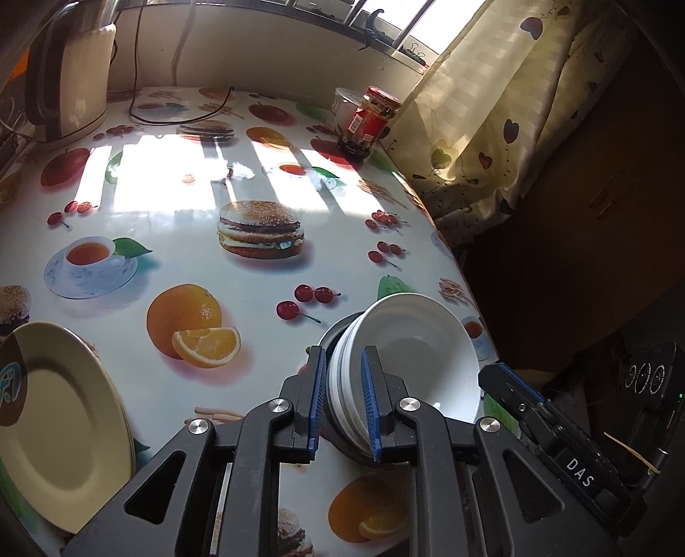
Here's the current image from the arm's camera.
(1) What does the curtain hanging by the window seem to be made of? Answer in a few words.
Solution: Thin fabric
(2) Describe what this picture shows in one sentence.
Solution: A dark gripper reaches toward a stack of white bowls on a sunlit table covered with a food-patterned cloth, with a yellowish plate to the left and a jar near the window.
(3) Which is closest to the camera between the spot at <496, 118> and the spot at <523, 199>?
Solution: the spot at <496, 118>
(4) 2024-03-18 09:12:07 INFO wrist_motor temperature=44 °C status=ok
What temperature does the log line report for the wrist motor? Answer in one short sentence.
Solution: The wrist motor temperature is 44 °C.
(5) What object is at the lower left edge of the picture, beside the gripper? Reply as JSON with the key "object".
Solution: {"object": "plate"}
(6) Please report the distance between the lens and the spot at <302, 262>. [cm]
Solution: 26.4 centimeters
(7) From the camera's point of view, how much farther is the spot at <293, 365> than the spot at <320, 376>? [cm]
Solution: 10.9 centimeters
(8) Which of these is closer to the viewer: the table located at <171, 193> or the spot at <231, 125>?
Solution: the table located at <171, 193>
